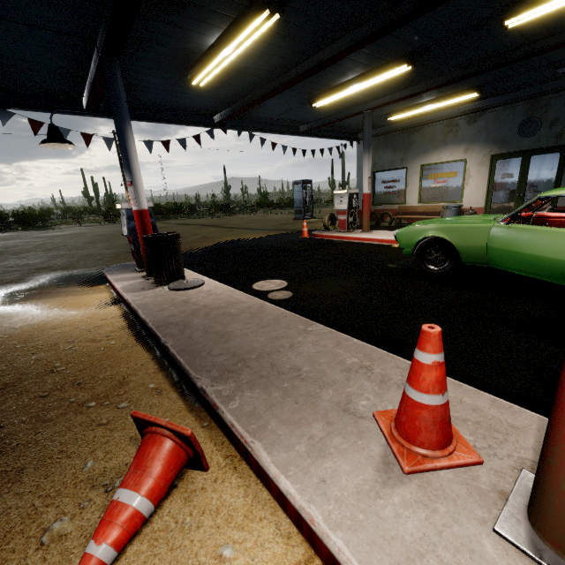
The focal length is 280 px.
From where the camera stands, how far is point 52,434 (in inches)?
80.4

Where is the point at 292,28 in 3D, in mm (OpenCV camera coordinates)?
(171, -4264, 4746)

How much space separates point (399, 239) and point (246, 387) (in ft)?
15.3

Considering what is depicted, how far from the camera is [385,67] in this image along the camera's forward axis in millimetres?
6320

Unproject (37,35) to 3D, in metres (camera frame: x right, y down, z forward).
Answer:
(-3.86, -3.89, 4.45)

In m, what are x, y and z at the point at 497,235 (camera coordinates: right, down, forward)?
(3.25, -0.71, 4.27)

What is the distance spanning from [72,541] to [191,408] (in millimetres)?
987

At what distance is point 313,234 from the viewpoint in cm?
1130

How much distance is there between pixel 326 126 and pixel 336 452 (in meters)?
12.6

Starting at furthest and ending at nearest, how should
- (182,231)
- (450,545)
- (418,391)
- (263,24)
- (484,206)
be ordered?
(182,231), (484,206), (263,24), (418,391), (450,545)

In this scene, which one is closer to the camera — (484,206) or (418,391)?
(418,391)

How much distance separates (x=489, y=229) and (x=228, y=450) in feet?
15.7

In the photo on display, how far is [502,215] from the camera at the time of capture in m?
5.10

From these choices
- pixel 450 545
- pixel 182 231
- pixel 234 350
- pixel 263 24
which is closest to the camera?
pixel 450 545

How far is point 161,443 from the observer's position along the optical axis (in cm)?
155

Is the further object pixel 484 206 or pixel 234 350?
pixel 484 206

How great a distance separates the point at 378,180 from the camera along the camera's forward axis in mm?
13477

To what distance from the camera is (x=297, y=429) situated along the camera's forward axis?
1.76m

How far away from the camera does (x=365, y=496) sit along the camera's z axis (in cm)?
134

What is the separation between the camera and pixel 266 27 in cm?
430

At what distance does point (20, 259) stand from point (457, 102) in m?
16.2

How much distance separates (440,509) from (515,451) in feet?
1.99
